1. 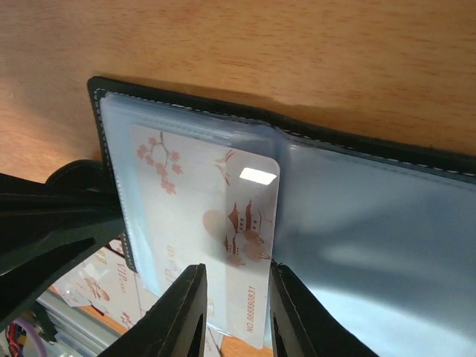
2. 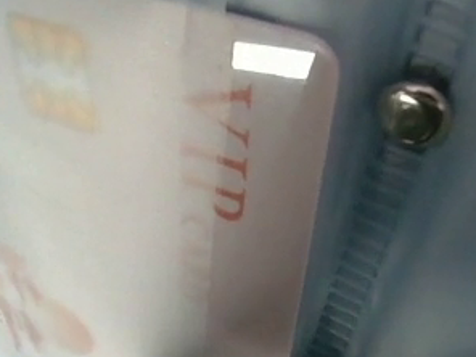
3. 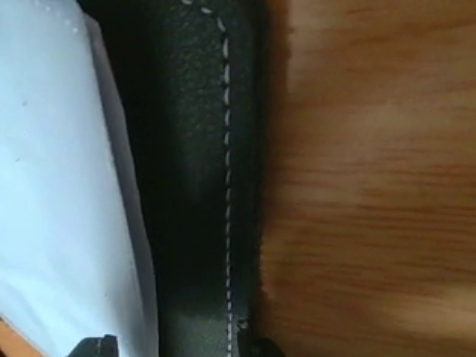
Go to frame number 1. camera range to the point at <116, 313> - 8.5 inches
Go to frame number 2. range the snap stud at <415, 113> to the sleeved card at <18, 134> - 1.6 inches
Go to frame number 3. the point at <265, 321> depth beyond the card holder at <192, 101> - 1.2 inches
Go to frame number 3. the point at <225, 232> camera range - 3.1 inches
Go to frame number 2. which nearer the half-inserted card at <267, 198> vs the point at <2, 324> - the half-inserted card at <267, 198>
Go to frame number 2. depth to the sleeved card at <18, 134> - 2.6 inches
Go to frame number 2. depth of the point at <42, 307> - 3.5 inches
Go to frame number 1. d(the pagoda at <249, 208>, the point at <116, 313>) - 7.3 inches
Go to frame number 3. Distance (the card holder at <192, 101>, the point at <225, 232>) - 0.8 inches
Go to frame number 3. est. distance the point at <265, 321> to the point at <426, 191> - 1.6 inches
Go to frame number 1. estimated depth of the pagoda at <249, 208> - 3.4 inches
